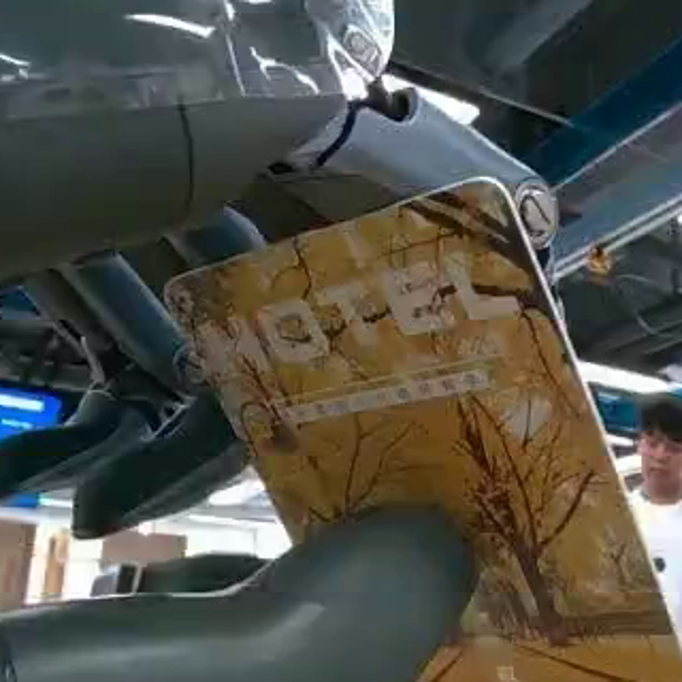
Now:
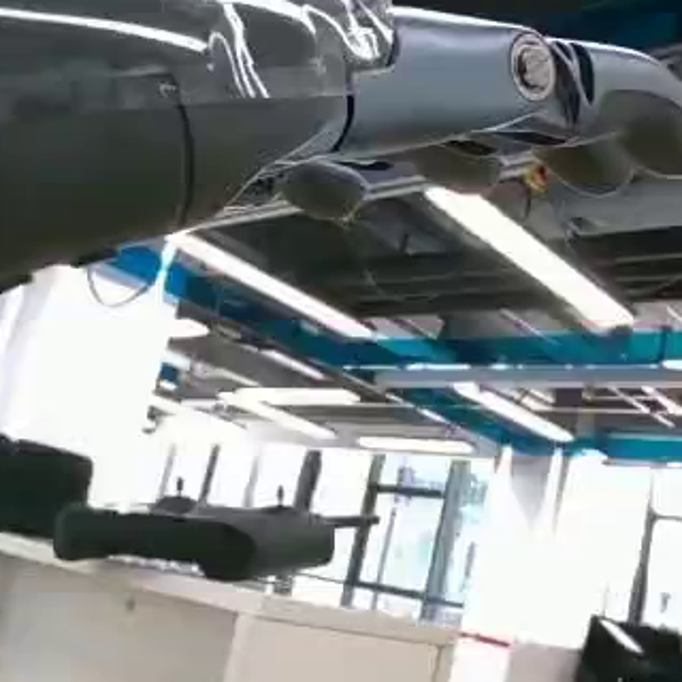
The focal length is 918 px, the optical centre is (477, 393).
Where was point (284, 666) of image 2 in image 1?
out of view
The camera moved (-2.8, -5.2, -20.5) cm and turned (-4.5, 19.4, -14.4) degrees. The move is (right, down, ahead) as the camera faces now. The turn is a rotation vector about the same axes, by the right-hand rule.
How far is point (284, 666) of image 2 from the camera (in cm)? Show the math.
In image 1: out of view, so can't triangulate
Depth by eye ≈ 61.6 cm
